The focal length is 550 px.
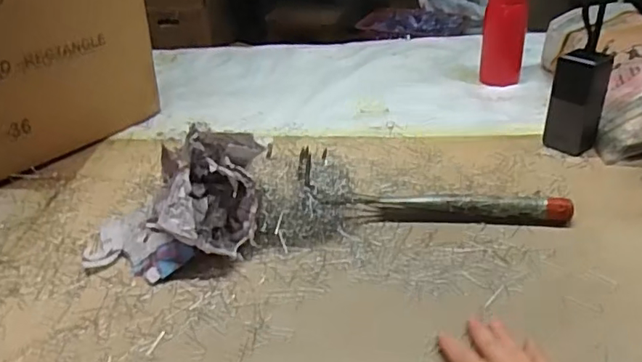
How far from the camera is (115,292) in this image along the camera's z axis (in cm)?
53.6

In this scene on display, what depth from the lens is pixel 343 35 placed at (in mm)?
2299

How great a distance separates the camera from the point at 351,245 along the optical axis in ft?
1.915

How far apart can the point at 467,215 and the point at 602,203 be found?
16.5 cm

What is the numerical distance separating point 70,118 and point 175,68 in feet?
1.152

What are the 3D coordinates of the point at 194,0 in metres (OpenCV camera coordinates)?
(-0.450, -0.640, 1.945)

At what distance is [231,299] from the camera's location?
0.522m

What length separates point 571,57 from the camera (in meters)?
0.684

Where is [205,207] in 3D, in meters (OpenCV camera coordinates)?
(-0.116, 0.027, 0.548)

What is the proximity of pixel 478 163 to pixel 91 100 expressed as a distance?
549 millimetres

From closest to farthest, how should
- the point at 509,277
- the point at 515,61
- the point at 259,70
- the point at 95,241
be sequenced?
the point at 509,277
the point at 95,241
the point at 515,61
the point at 259,70

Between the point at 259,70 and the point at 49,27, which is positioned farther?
the point at 259,70

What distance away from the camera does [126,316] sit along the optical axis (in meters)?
0.507

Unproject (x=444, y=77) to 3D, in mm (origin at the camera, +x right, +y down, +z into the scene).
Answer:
(221, -186, 983)

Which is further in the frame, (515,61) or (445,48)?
(445,48)

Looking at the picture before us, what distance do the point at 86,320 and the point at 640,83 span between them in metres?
0.722

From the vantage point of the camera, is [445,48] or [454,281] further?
[445,48]

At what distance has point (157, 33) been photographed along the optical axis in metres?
1.990

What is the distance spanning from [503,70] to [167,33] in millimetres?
1421

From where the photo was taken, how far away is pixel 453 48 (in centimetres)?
112.7

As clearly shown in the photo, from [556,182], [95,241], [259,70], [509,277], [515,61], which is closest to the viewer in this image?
[509,277]

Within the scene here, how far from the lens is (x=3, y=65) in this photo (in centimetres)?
66.6

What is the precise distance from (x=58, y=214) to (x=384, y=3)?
2081mm
